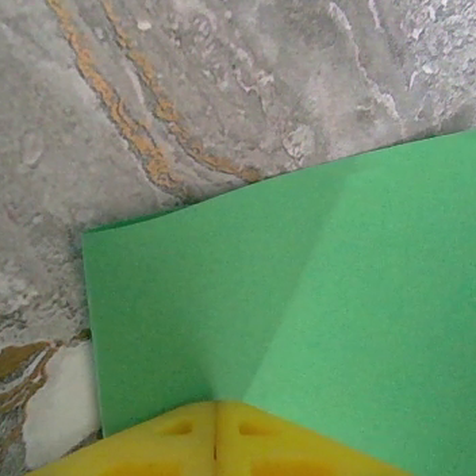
(1) Give me the in-plane correction for aiming the gripper at the thin bright green paper sheet seen at (325,294). Reply in plain English.
Solution: 21 mm right and 18 mm up, roughly.
